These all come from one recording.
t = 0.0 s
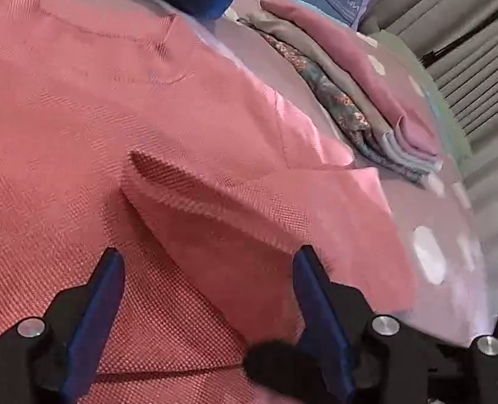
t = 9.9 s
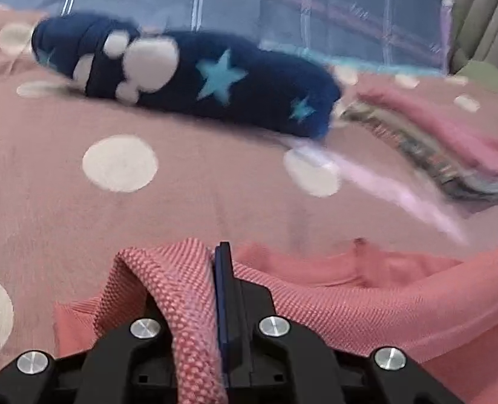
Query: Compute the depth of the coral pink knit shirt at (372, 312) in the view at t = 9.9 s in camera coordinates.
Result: 13.8 centimetres
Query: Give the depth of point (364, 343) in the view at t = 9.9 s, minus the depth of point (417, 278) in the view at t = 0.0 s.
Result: -23.5 centimetres
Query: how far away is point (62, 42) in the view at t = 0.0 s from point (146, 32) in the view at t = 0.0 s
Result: 7.3 centimetres
